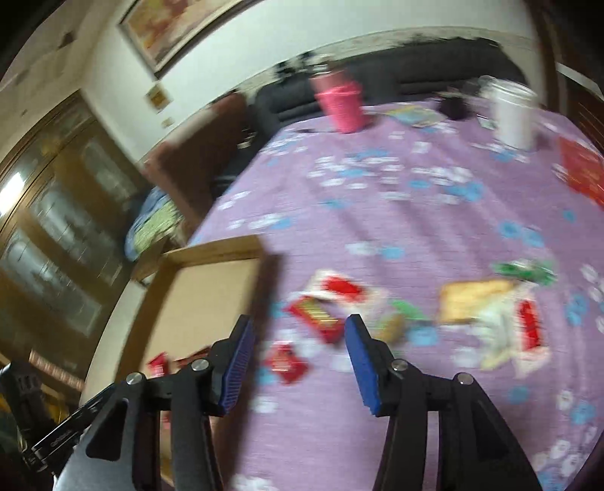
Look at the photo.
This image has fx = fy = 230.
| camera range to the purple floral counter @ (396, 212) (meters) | 0.255 |
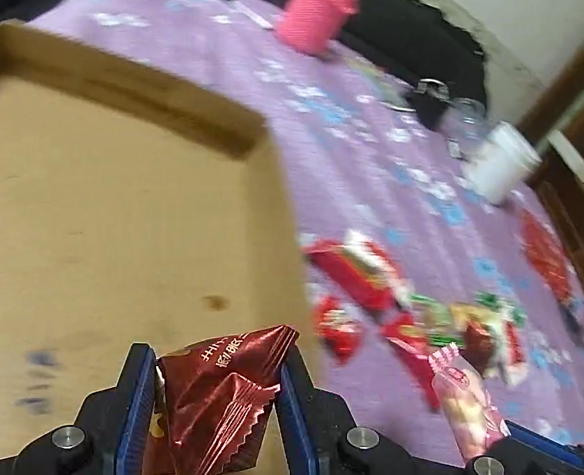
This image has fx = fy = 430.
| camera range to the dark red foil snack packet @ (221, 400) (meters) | 0.105 |
